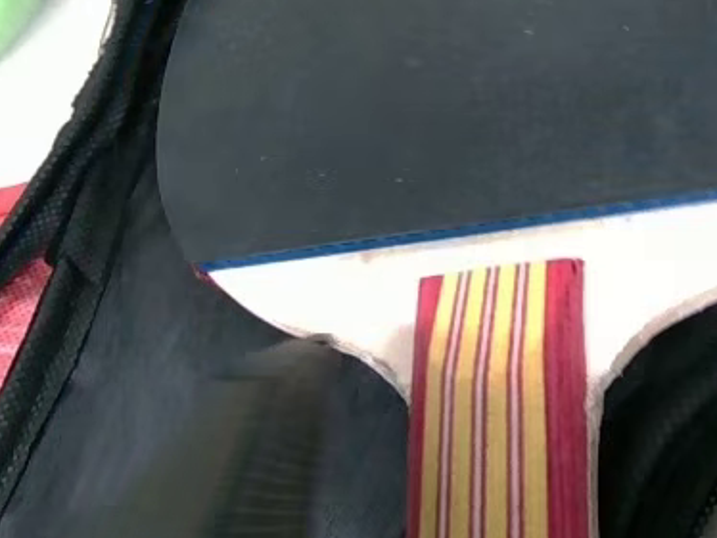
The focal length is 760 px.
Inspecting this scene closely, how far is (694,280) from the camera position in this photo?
11.7 centimetres

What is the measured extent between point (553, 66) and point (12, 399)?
0.14 metres

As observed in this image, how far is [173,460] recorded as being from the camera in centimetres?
7.8

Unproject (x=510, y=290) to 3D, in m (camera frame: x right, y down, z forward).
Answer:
(0.026, 0.004, 0.126)

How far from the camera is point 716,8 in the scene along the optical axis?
0.14m

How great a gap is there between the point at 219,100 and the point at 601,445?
0.389 ft

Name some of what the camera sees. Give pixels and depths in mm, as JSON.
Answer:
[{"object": "paddle", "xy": [556, 41], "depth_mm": 152}]

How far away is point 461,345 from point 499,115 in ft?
0.17

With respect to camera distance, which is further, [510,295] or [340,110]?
[340,110]

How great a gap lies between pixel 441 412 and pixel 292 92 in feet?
0.30

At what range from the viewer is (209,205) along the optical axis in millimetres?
167

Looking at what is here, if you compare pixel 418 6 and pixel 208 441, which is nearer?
pixel 208 441

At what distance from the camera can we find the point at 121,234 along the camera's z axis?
198mm

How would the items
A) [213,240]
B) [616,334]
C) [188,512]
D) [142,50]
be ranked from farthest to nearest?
[142,50], [213,240], [616,334], [188,512]

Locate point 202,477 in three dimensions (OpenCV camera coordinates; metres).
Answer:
(-0.015, 0.020, 0.074)

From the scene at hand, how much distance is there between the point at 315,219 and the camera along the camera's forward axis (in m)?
0.16

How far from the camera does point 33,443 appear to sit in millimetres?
180

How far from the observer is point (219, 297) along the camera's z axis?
17.3 cm
